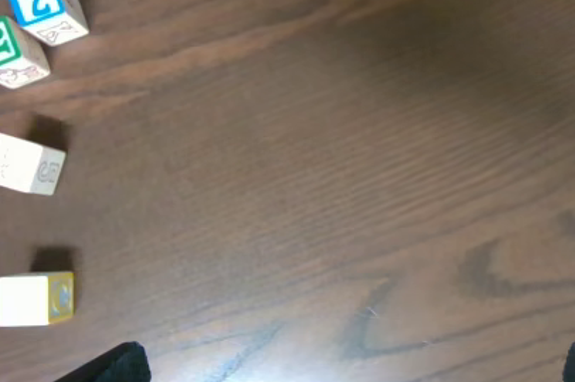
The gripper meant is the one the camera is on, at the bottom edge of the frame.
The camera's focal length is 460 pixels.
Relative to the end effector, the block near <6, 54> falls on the left.
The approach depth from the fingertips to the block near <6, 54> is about 224 mm.
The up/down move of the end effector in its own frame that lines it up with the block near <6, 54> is 41 mm up.
